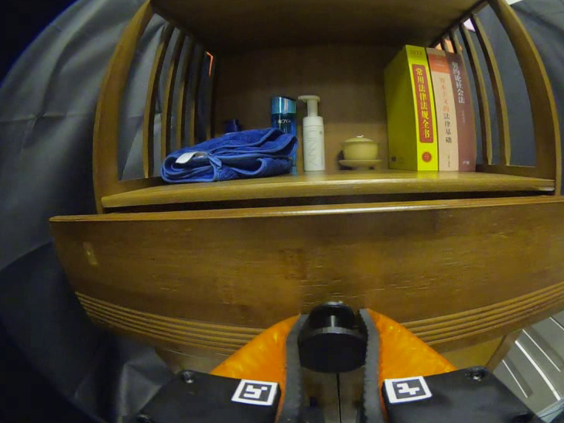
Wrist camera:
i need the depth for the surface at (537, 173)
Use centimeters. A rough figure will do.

19cm

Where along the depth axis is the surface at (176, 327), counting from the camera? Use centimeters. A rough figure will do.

17cm

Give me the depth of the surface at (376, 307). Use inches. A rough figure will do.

6in

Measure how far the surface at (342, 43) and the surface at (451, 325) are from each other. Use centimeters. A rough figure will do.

72cm

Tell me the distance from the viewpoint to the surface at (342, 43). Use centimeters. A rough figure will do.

52cm

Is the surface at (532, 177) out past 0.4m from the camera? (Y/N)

N

